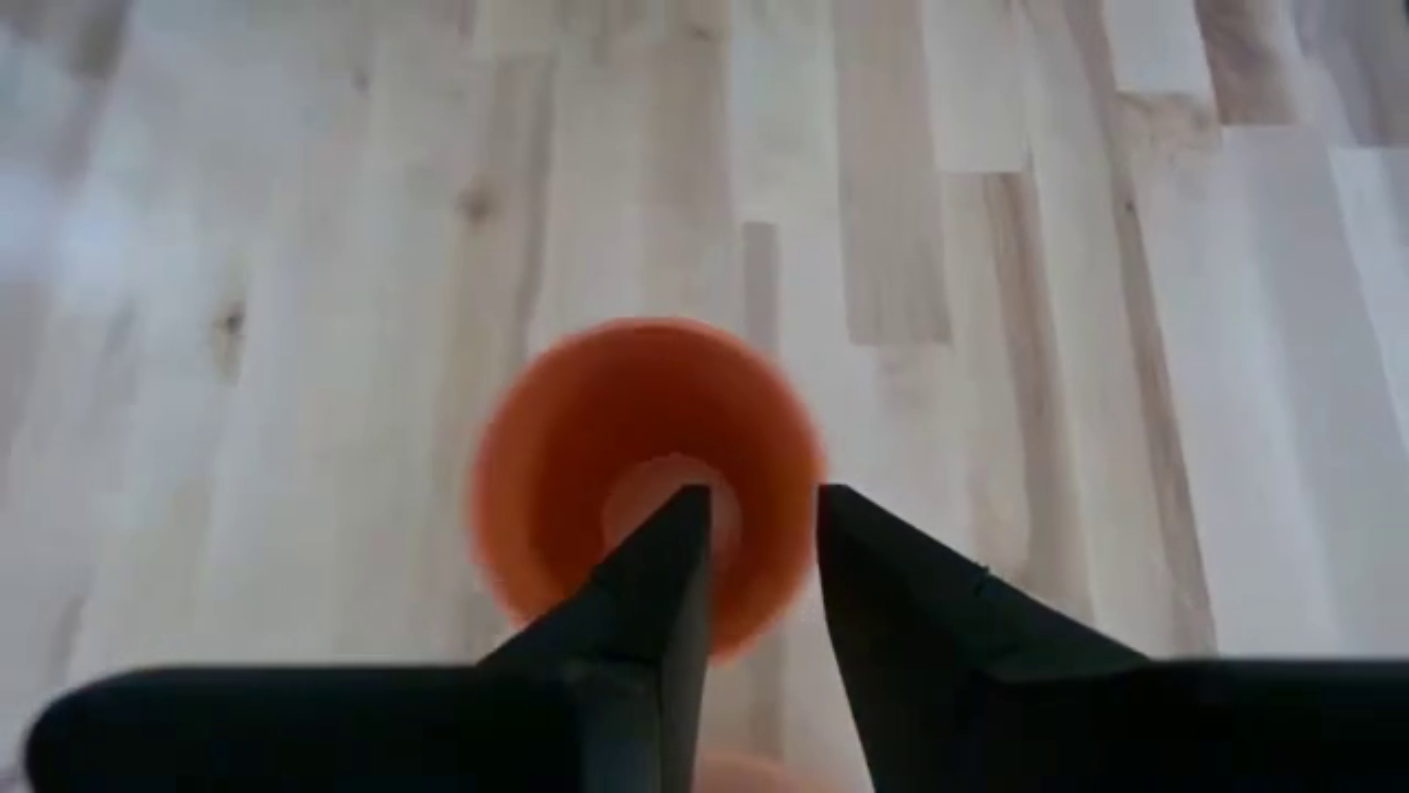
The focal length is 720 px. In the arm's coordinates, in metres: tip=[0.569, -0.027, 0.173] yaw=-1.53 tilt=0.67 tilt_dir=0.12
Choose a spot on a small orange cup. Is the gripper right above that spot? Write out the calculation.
Small orange cup: at (641, 476)
Where the gripper would land: (757, 586)
Offset right in the picture: about -0.032 m
Offset up in the picture: about 0.024 m
Picture right, in the arm's axes = (cos(yaw), sin(yaw)) = (cos(-1.53), sin(-1.53)) = (0.041, -0.999)
Picture up, in the arm's axes = (-sin(yaw), cos(yaw)) = (0.999, 0.041)
Move = offset right * picture right + offset up * picture up = -0.032 * (0.041, -0.999) + 0.024 * (0.999, 0.041) = (0.023, 0.033) m
Goal = tip + move = (0.569, -0.027) + (0.023, 0.033) = (0.592, 0.006) m
Length of the move = sqrt(0.023^2 + 0.033^2) = 0.040 m
Lined up (within 0.02 m)? 0.040 >= 0.02, so no
